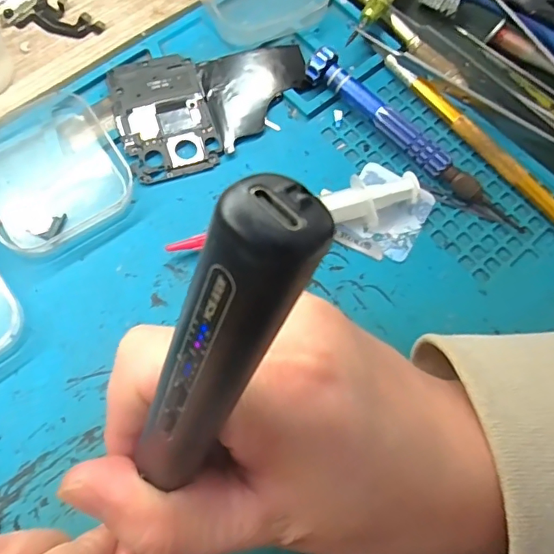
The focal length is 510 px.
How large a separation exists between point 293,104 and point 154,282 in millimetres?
114

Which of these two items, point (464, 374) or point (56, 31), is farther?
point (56, 31)

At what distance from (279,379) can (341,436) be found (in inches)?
0.79

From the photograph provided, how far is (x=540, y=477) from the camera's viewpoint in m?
0.158

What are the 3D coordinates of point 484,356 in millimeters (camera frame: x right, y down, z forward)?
(69, 26, 183)

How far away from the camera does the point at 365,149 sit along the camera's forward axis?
253 millimetres

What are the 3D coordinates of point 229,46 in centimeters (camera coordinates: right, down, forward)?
(-2.5, -12.0, 25.5)

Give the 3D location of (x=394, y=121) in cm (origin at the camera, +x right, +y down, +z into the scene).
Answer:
(5.4, -7.4, 24.3)

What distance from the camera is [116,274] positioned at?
21.6 centimetres

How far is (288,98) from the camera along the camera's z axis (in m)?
0.252

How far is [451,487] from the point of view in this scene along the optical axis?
151 mm

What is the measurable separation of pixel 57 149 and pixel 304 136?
12.0 cm

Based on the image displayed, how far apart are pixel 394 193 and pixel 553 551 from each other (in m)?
0.139

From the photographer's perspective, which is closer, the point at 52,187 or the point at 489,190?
the point at 52,187

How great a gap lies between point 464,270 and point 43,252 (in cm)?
18.6

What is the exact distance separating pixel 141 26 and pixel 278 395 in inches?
9.05

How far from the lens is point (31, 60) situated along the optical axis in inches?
9.84

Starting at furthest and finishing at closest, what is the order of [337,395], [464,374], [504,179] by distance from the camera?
[504,179] > [464,374] > [337,395]

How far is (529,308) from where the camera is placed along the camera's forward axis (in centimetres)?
23.6

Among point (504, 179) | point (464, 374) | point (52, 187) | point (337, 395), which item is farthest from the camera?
point (504, 179)

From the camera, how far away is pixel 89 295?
0.691 ft

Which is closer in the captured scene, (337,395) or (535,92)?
(337,395)

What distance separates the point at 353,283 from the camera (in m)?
0.229
